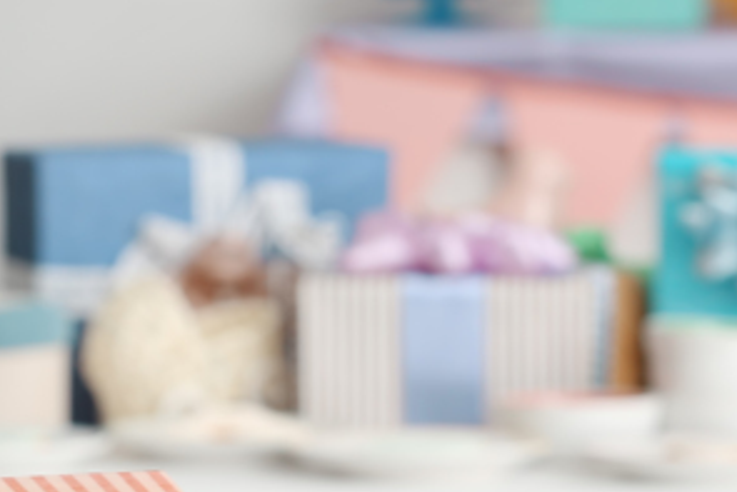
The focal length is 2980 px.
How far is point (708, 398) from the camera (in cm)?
212.4
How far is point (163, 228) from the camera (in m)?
2.374
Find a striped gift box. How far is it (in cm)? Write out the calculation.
Pixel: (448, 343)
Opposite edges: (301, 358), (613, 328)
Span in pixels = sqrt((613 - 301)^2 + (358 - 328)^2) = 313 px
True span ≈ 23.9 cm
Distance from the camera = focal length * true span / span in pixels = 2980 * 23.9 / 313 = 227.5 cm
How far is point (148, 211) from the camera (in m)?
2.391
